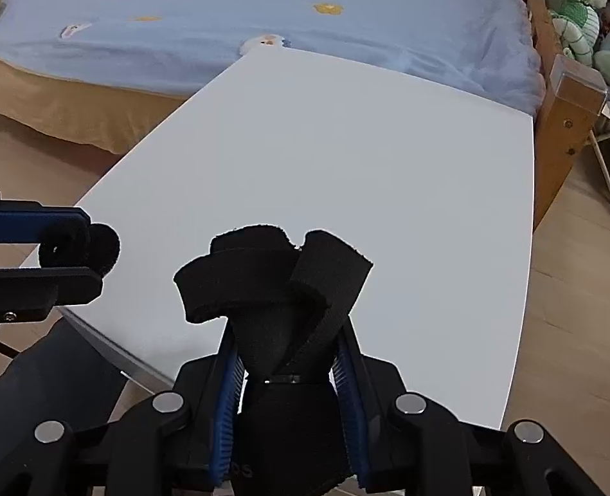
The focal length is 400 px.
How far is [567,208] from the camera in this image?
945 millimetres

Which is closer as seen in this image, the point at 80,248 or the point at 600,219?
the point at 80,248

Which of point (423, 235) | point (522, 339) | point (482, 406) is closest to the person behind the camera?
point (482, 406)

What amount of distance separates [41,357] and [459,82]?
0.601 m

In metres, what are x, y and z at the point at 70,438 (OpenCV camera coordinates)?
(-0.047, 0.039, 0.063)

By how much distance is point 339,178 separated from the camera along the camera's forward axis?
0.305m

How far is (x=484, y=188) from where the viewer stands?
30.1cm

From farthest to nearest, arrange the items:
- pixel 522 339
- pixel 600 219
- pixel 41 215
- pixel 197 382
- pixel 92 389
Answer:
1. pixel 600 219
2. pixel 522 339
3. pixel 92 389
4. pixel 41 215
5. pixel 197 382

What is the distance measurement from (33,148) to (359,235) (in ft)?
4.349

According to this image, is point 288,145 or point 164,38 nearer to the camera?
point 288,145

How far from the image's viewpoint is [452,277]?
251 millimetres

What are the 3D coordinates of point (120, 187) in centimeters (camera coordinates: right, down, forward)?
(-15.3, -4.9, 30.1)

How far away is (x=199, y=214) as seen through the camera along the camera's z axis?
28.3cm

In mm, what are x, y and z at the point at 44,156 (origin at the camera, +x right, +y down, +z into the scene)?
(-858, -297, 1074)

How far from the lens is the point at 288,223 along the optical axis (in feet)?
0.909

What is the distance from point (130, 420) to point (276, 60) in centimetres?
43.7

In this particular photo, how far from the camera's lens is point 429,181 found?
0.304 metres

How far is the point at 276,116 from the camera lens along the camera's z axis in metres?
0.355

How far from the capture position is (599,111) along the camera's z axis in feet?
1.089

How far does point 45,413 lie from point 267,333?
35.1 centimetres

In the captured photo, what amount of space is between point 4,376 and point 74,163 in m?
0.903

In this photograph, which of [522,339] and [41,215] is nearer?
[41,215]

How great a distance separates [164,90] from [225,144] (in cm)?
35.8
